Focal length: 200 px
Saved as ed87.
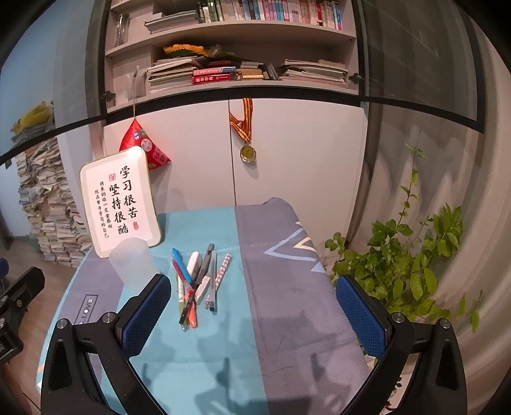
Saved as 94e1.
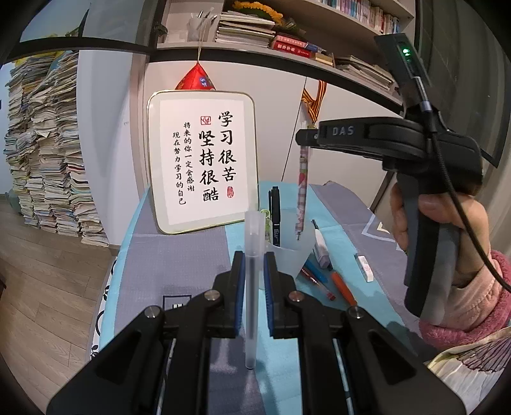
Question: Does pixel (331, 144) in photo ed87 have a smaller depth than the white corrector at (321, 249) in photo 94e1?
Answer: no

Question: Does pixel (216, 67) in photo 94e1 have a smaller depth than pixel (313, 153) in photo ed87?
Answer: yes

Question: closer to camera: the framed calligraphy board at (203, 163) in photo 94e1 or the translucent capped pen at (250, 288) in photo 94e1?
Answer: the translucent capped pen

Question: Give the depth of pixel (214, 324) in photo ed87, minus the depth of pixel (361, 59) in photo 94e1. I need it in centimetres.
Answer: -40.0 cm

